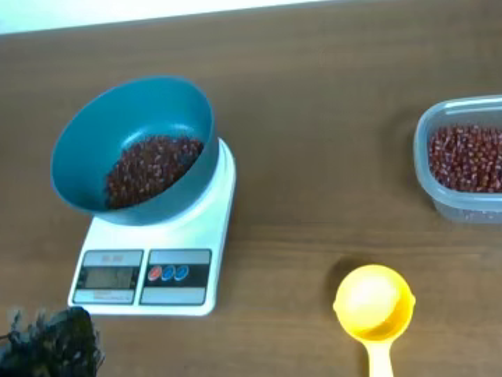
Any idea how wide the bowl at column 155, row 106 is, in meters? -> 0.17 m
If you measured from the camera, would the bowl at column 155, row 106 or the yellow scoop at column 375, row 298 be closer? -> The yellow scoop
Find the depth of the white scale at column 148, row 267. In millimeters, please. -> 453 mm
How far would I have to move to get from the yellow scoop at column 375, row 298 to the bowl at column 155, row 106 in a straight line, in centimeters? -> 32 cm
